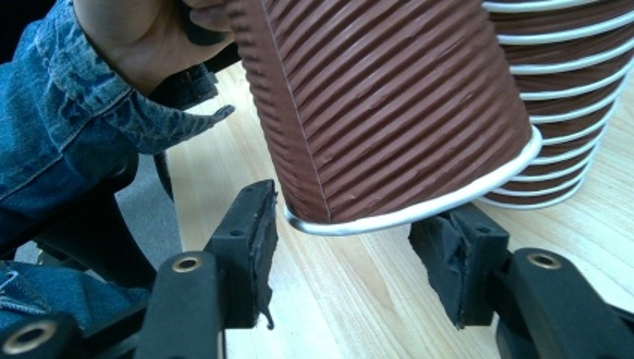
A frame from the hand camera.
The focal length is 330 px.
Need to know if point column 555, row 54 is further from the camera than the held cup at column 389, row 105. Answer yes or no. yes
Need to know if point column 545, row 145 is further from the camera than point column 365, row 301. Answer yes or no. no
Need to know if the denim sleeve at column 68, row 112 is further from the camera than point column 347, row 53. Answer yes or no. yes
Need to know if point column 214, row 94 is further from the camera than point column 576, row 226. Answer yes or no. yes
What is the direct line distance between the held cup at column 389, row 105 and point column 214, row 94? Somewhere around 0.21 metres.
Looking at this photo, what's the depth of point column 591, row 325? 0.05 metres from the camera.
How far are the denim sleeve at column 68, row 112 and point column 555, row 54 from each other? I get 0.28 metres.
What distance separates point column 347, row 53 from point column 545, row 145? The distance is about 0.15 metres.
